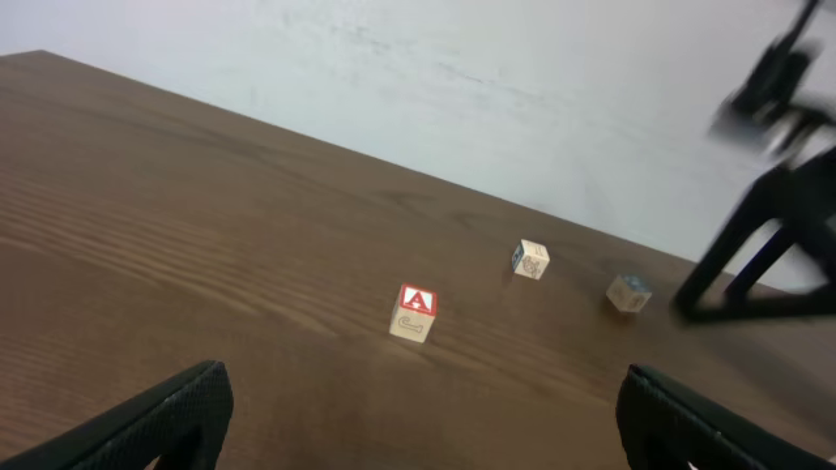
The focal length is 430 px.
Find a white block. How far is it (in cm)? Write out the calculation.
Location: (628, 293)
Opposite edges: (614, 279), (642, 307)
Apparent size = sqrt((642 - 614)^2 + (307 - 279)^2) = 40 px
Real size ≈ 4.2 cm
Depth = focal length * real size / apparent size = 430 * 4.2 / 40 = 45.1 cm
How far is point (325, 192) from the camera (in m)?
0.49
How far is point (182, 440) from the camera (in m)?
0.08
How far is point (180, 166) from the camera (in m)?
0.44
